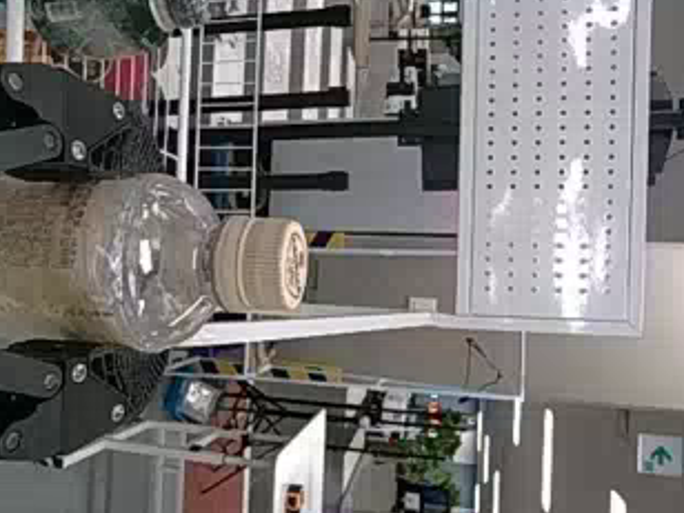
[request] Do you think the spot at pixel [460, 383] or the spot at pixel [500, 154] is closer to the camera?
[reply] spot at pixel [500, 154]
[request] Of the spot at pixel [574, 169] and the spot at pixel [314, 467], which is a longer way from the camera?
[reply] spot at pixel [314, 467]
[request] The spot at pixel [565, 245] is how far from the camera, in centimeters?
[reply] 52.1
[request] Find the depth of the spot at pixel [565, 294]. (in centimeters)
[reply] 52.1
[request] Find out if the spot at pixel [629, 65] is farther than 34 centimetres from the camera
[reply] yes
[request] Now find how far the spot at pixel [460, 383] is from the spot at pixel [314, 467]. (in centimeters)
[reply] 74.4
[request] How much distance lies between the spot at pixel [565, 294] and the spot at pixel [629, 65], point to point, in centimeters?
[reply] 25.3
